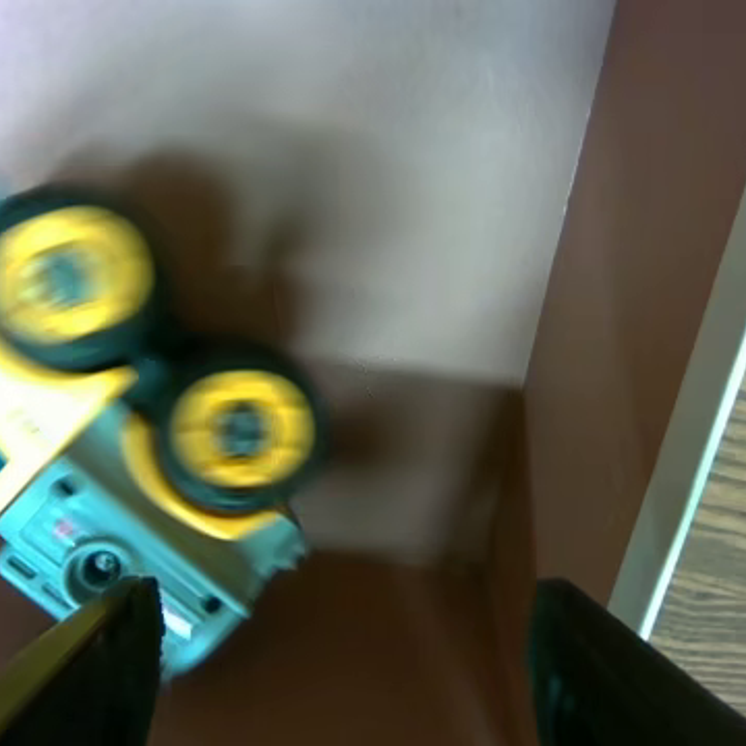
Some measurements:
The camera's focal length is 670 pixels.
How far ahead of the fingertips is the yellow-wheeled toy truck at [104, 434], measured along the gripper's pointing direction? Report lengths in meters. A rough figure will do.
Approx. 0.04 m

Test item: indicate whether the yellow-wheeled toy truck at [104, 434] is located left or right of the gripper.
Left

